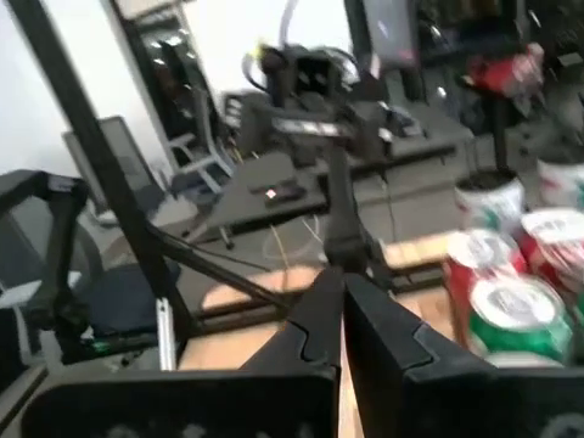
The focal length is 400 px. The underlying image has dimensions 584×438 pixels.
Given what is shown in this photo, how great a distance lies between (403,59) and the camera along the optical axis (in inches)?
40.72

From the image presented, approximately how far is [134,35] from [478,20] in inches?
110.71

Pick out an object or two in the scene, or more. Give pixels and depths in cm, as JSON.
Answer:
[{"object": "cans", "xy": [559, 268], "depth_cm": 30.1}]

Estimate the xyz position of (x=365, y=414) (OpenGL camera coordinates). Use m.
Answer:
(0.015, -0.040, -0.080)

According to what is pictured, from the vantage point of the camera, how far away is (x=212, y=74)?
10.483ft

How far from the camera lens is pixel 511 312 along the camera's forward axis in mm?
251

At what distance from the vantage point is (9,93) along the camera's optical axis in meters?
2.608

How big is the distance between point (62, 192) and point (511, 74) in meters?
2.374

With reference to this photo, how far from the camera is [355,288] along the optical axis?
90 mm

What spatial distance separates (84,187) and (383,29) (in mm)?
906

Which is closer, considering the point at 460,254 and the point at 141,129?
the point at 460,254

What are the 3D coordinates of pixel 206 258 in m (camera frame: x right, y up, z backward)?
(-0.162, -0.075, -0.755)

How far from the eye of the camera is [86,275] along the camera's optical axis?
1781mm

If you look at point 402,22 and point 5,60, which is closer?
point 402,22

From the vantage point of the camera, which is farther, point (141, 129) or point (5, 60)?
point (141, 129)

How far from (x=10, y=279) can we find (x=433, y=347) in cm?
184.9

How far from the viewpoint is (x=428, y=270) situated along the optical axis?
77.8cm

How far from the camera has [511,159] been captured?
297.0 cm
